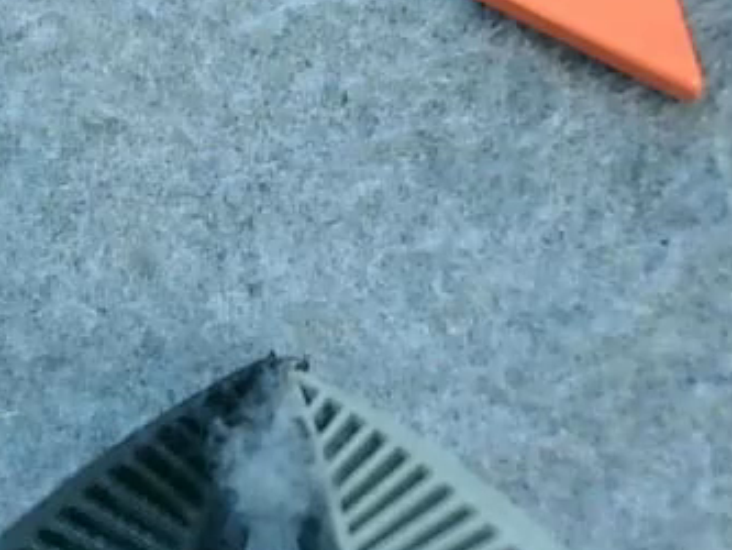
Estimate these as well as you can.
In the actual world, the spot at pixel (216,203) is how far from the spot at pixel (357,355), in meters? 0.03 m
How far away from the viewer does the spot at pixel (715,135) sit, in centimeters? It's roughly 13 cm from the lens.
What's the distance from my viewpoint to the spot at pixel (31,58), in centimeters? 15 cm.
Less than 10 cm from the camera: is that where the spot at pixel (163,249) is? no
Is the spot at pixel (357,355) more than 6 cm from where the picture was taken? yes
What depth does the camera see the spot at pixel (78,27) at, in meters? About 0.15 m from the camera.
